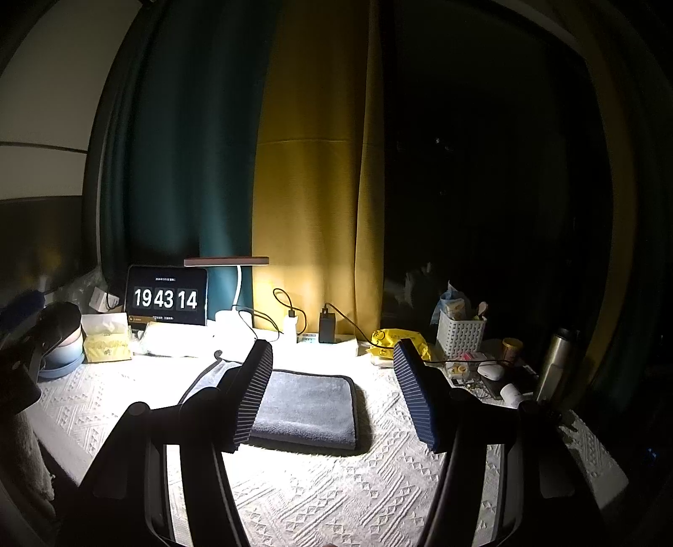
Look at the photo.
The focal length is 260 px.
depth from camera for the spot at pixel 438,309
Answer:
624 millimeters
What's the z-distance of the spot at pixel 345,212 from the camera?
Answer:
570 millimeters
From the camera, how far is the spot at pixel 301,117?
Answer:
509 millimeters
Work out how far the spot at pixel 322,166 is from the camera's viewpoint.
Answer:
541 millimeters
